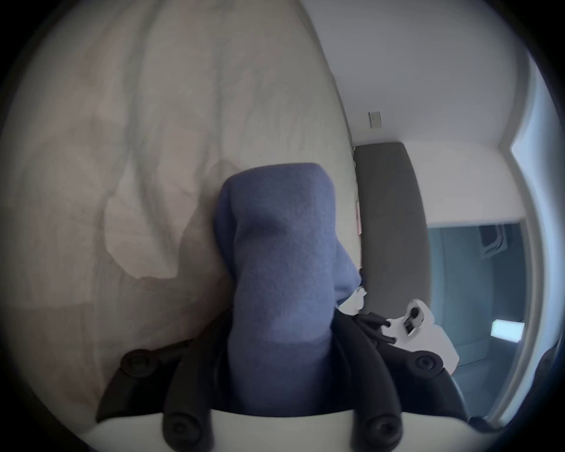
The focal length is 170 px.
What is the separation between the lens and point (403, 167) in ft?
3.52

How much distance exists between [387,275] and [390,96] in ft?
4.25

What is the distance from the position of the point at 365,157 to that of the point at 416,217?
68.0 cm

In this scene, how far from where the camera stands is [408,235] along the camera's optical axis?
3.013 ft

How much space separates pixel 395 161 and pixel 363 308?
3.839 feet

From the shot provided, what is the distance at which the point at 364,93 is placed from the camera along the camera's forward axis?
0.88 m

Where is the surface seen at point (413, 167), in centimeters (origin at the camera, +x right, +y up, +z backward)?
(111.4, 50.7, -108.2)

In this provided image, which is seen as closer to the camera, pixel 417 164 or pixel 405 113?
pixel 405 113

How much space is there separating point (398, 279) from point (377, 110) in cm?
126.8

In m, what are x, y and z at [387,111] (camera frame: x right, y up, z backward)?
(0.836, 0.924, -0.957)

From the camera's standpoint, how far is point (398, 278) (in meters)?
0.86

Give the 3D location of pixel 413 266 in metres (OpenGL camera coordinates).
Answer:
(0.833, -0.253, -0.835)

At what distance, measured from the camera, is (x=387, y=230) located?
3.292 feet

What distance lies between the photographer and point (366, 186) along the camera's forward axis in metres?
1.19

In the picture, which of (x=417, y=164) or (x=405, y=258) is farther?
(x=417, y=164)

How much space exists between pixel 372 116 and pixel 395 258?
1119 mm

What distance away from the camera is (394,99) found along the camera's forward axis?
837mm

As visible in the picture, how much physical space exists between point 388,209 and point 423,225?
0.29 m

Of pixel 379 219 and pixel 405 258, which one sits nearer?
pixel 405 258

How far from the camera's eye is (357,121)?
114.3cm

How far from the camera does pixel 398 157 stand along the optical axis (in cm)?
112.3
